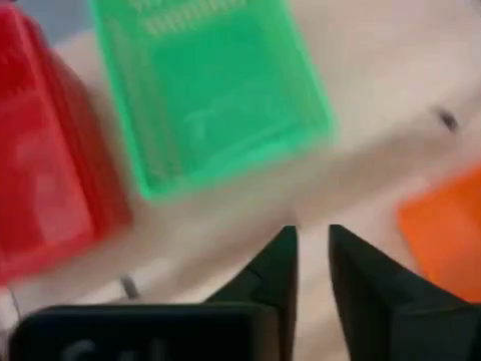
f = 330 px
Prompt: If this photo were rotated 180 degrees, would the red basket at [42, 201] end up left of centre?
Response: no

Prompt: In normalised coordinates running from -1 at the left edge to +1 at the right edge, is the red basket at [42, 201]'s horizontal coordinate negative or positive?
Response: negative

